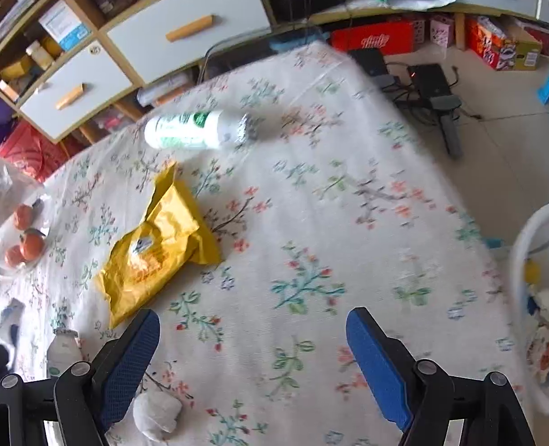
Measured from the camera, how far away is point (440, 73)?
18.80 inches

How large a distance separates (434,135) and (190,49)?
626mm

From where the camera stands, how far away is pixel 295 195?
0.681ft

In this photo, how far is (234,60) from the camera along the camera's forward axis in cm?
67.7

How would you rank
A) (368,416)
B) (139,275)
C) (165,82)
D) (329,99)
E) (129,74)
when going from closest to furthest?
(368,416), (139,275), (329,99), (129,74), (165,82)

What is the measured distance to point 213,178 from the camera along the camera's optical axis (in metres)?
0.238

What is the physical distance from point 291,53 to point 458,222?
262 millimetres

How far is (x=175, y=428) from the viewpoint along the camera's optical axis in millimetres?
145

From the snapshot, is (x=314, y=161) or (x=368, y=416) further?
(x=314, y=161)

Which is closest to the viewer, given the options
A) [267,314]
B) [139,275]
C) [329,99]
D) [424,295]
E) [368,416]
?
[368,416]

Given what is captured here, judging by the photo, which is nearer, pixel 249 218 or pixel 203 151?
pixel 249 218

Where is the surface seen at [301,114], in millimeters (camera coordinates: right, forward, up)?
(26, 243, 100)

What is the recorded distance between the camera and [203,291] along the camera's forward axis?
0.193 metres

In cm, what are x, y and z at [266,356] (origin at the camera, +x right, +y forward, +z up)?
(-0.4, 16.2, -8.5)

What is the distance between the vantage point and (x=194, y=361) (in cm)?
17.1

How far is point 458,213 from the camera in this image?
170 mm

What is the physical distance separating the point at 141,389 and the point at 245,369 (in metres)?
0.091

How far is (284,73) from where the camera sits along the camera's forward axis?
0.906 ft

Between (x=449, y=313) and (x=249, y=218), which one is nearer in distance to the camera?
(x=449, y=313)

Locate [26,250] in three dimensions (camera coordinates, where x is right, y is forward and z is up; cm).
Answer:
(-31.4, 24.8, -2.9)

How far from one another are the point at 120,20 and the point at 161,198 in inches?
22.96

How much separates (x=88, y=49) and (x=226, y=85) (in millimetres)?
532

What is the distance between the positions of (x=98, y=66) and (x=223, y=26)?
342mm
